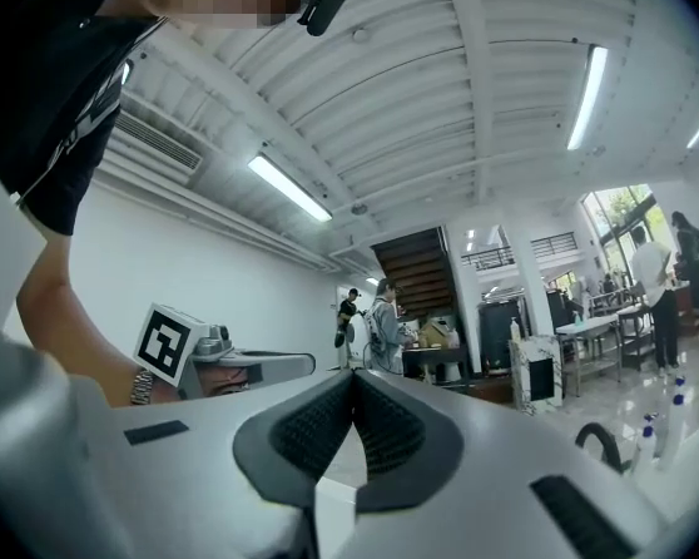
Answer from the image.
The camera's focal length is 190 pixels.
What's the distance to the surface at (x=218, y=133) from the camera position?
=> Close to 128 centimetres.
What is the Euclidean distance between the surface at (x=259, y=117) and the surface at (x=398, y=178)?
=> roughly 179 centimetres
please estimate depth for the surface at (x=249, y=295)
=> Somewhere near 258 centimetres.
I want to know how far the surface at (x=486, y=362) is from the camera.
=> The camera is 212 centimetres from the surface at (x=486, y=362).
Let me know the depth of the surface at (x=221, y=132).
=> Around 128 centimetres.
